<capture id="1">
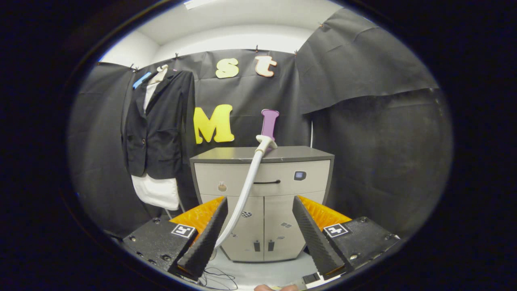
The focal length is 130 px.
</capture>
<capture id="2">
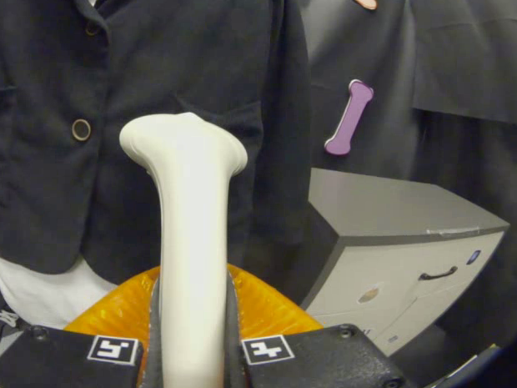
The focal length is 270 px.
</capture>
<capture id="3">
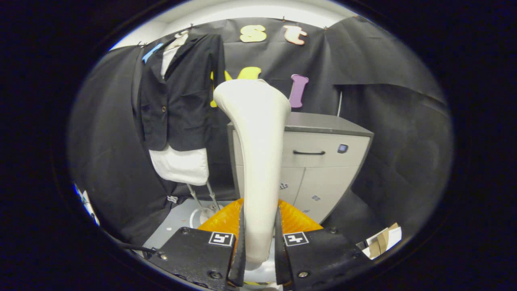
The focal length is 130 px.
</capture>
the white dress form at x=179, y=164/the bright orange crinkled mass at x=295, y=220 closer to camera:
The bright orange crinkled mass
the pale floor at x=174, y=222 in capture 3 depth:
90.9 centimeters
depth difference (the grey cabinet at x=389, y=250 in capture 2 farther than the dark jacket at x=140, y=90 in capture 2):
10.8 centimeters
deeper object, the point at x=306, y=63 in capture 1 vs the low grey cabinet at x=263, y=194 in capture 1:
The point at x=306, y=63 in capture 1
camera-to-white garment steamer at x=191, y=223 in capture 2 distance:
12.7 centimeters
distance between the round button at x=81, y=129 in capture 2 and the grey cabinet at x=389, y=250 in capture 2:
39.8 centimeters
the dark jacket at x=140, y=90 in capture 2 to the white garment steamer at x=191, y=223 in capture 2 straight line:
17.5 centimeters
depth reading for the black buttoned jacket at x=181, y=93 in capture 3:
38.2 centimeters
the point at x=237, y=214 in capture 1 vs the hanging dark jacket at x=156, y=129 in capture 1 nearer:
The point at x=237, y=214 in capture 1
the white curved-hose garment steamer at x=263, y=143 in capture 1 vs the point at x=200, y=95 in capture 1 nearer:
The white curved-hose garment steamer at x=263, y=143 in capture 1
